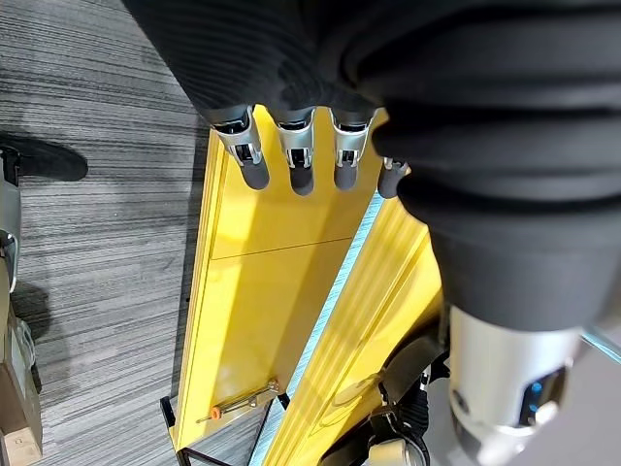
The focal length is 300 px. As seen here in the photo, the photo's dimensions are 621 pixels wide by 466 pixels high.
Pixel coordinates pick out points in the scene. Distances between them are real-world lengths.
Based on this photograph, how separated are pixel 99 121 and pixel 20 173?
6.47 inches

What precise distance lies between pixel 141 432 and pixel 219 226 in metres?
1.061

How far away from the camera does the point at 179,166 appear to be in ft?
2.379

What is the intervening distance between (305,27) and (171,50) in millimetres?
36

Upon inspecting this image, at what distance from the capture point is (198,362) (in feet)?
2.621

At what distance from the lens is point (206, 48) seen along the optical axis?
0.231 feet

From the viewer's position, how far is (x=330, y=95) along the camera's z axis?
87 millimetres

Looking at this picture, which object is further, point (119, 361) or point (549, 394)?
point (119, 361)

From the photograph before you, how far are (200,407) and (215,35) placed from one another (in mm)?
1057

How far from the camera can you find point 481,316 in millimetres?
72

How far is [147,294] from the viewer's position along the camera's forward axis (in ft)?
2.818

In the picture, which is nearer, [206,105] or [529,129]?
[529,129]

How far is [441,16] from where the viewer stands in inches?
1.74

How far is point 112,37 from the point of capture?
1.746ft

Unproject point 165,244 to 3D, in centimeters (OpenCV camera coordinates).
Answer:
(-40.3, -1.6, 81.0)

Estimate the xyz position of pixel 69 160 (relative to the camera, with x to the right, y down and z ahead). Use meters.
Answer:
(-0.475, -0.172, 0.585)

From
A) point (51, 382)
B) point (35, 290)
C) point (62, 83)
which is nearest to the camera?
point (62, 83)

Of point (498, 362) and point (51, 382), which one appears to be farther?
point (51, 382)

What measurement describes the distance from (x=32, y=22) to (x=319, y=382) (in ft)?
2.235

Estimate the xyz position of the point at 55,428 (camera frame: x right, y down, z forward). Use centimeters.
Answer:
(-77.9, 53.2, 90.0)

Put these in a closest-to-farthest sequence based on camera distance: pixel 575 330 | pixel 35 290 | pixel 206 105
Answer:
pixel 575 330, pixel 206 105, pixel 35 290

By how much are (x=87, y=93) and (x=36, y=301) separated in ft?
1.555

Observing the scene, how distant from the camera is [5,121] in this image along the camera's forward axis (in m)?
0.504
